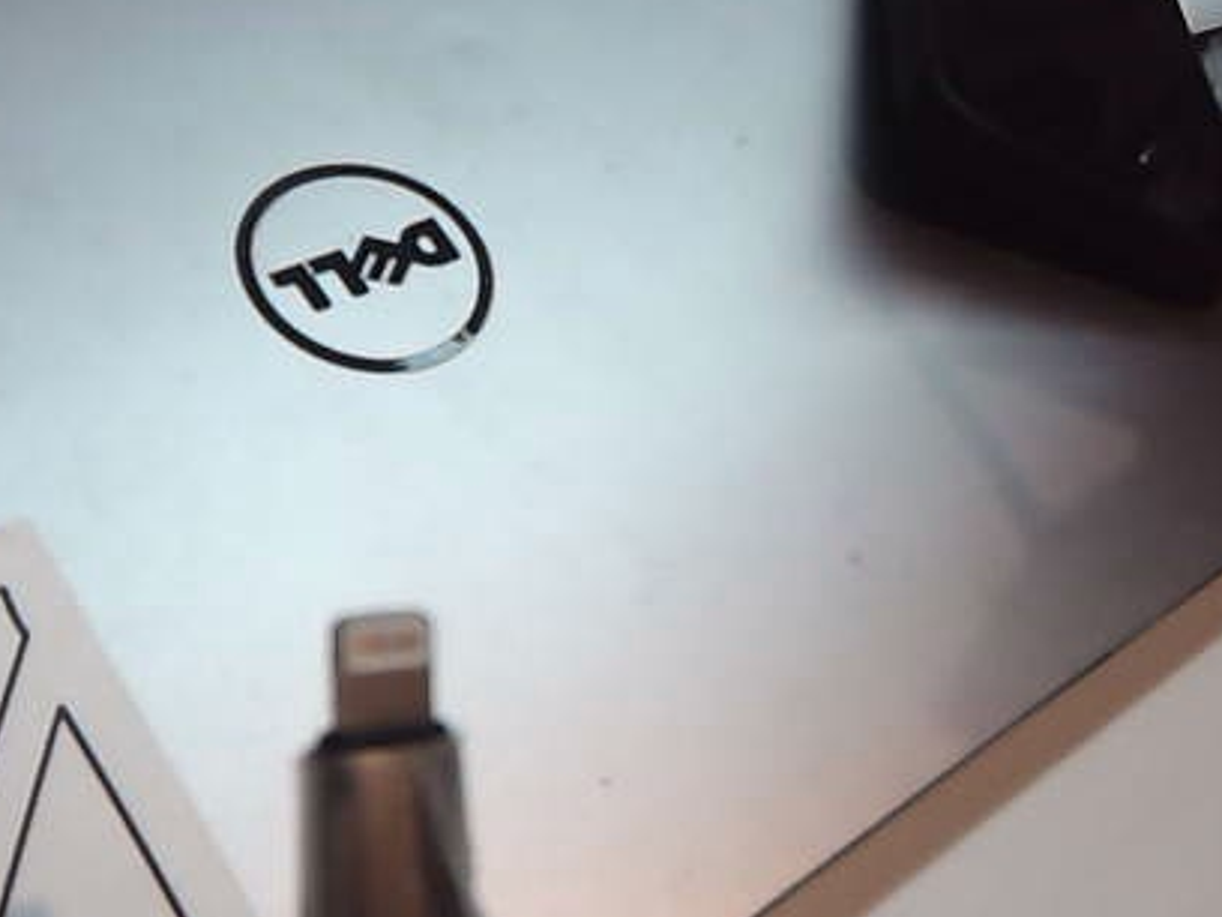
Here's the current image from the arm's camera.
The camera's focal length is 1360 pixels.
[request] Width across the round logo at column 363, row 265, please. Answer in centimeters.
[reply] 3.9 cm
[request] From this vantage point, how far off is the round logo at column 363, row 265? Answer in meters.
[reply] 0.214 m
